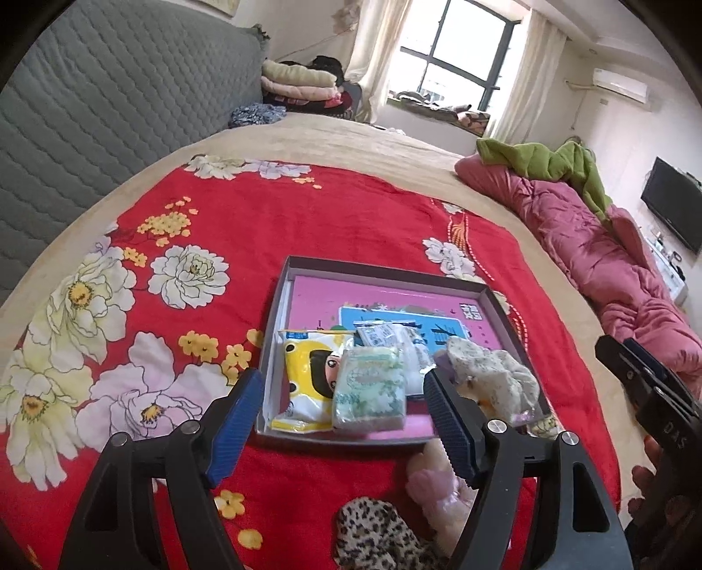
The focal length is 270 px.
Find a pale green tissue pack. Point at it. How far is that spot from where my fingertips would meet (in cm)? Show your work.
Where the fingertips would meet: at (345, 371), depth: about 13.1 cm
Pale green tissue pack: at (369, 393), depth: about 18.6 cm
Forward = object depth - fingertip depth = 18.6 - 13.1 = 5.5 cm
Right of the fingertips: about 1.7 cm
Down from the fingertips: about 3.2 cm
Straight-line distance = sqrt(forward^2 + right^2 + down^2) = sqrt(5.5^2 + 1.7^2 + 3.2^2) = 6.6 cm
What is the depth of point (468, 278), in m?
0.43
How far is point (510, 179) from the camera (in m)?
0.82
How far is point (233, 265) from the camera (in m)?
0.32
